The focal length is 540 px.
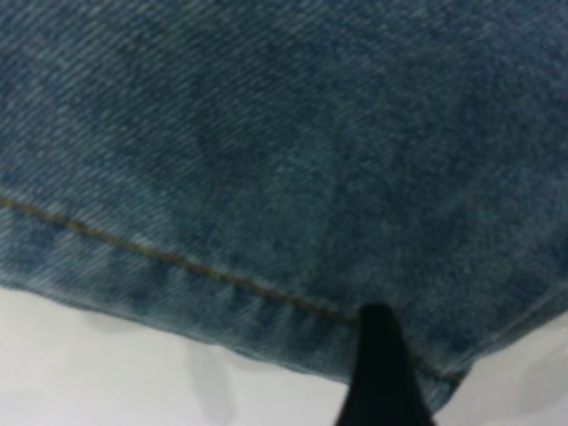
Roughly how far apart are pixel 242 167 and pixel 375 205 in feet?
0.107

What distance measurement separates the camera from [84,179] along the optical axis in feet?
0.383

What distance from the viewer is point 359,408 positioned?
8.4 cm

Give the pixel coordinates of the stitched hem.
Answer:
[221,289]

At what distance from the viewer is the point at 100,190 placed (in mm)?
118

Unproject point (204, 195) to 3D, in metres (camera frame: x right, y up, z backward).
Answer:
(-0.019, 0.005, -0.122)

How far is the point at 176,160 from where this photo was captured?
0.388 ft

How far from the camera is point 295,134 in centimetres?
12.0

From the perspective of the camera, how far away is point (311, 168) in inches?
4.82

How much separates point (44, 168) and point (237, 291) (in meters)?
0.049

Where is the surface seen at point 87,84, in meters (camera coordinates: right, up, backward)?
(-0.041, 0.027, -0.110)

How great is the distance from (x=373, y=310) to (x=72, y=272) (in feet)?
0.217

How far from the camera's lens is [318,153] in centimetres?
12.2

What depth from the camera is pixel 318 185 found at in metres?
0.124
